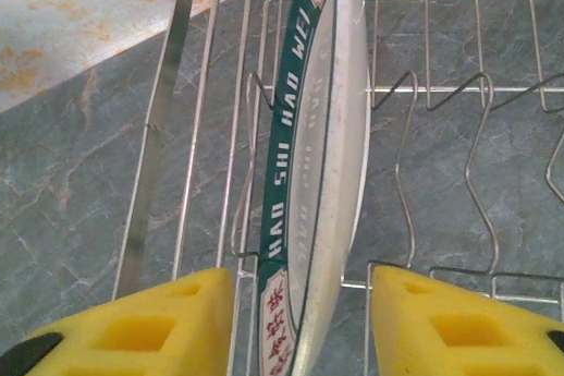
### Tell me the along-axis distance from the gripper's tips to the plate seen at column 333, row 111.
1.5cm

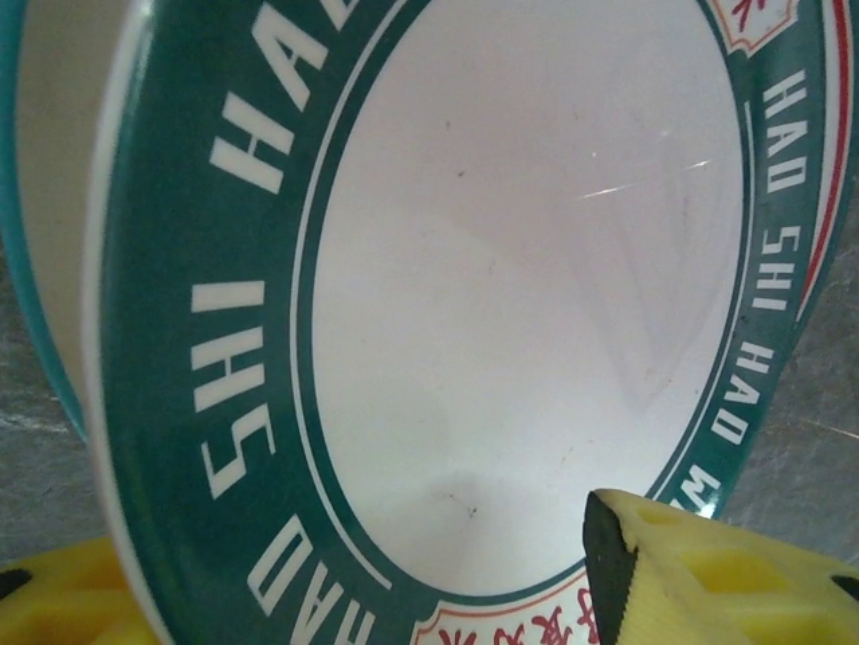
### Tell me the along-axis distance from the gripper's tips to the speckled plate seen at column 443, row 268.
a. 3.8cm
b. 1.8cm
a

